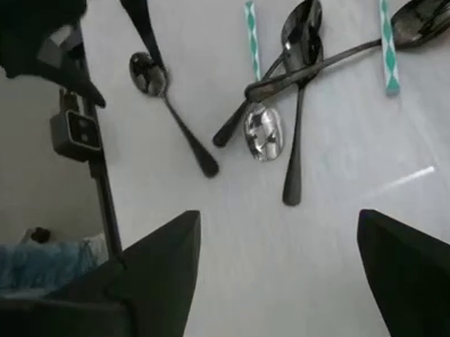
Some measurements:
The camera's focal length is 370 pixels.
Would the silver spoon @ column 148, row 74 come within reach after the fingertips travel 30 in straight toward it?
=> Yes.
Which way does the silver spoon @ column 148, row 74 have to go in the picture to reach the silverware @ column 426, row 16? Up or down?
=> Up.
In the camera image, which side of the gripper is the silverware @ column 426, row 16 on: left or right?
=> Right.
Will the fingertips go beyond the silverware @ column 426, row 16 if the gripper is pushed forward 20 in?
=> Yes.
